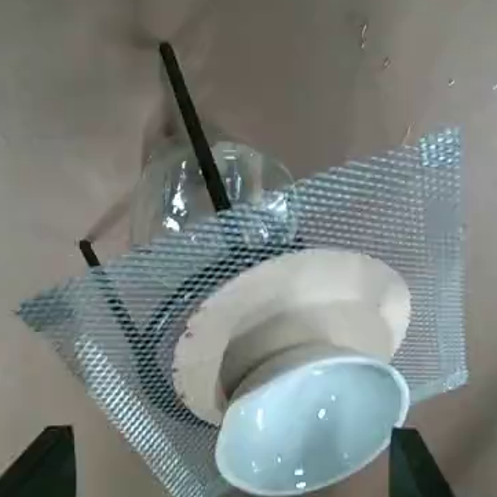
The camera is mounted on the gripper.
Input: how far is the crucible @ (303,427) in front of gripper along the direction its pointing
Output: Around 16 millimetres to go.
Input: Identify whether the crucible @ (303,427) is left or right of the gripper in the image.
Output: Right for the crucible @ (303,427).
